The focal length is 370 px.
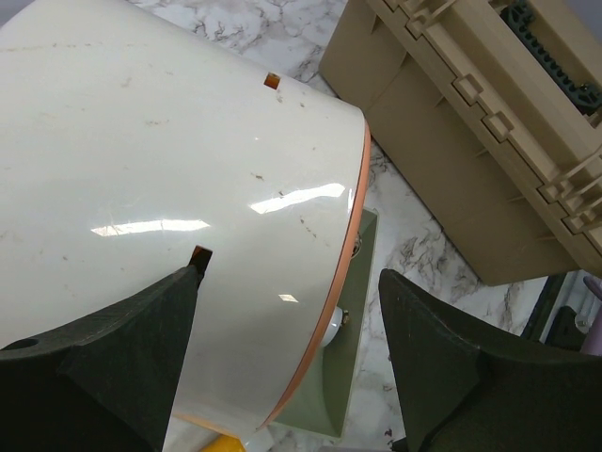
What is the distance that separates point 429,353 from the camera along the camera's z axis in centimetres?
9.2

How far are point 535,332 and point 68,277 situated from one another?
0.60m

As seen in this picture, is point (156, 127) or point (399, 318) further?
point (156, 127)

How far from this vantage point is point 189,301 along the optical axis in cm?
13.9

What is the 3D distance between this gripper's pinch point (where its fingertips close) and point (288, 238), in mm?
19

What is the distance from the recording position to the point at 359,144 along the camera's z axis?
193 mm

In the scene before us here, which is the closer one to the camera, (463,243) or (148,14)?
(148,14)

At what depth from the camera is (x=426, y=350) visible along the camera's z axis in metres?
0.09

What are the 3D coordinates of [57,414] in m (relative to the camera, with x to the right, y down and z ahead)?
(-0.044, 0.033, 0.065)

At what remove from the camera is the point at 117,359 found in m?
0.09

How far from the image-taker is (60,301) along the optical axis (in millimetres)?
140

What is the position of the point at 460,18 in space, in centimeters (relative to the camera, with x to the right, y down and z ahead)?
(15.6, -21.2, 36.5)

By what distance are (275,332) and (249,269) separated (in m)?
0.03

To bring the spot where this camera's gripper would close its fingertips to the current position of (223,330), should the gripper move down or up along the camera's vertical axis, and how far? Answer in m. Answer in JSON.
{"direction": "down", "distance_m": 0.023}

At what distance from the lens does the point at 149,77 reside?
166 mm

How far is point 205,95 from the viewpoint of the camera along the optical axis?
17.2 centimetres

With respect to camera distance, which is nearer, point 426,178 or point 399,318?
point 399,318

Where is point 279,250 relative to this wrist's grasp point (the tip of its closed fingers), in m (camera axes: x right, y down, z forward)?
(-0.004, -0.010, 0.010)

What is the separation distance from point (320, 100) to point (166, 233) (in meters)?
0.11

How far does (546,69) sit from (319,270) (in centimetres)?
37.0

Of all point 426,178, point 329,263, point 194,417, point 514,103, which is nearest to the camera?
point 329,263

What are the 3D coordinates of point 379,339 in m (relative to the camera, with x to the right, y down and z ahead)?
(0.090, 0.130, 0.440)

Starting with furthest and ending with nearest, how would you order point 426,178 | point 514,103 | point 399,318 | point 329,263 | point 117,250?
point 426,178, point 514,103, point 329,263, point 117,250, point 399,318

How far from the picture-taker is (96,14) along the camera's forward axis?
6.87 inches

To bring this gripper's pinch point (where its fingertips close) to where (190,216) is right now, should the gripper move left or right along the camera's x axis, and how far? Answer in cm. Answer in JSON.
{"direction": "left", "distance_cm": 4.0}

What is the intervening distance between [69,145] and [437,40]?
0.36 meters

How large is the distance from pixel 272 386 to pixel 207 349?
35mm
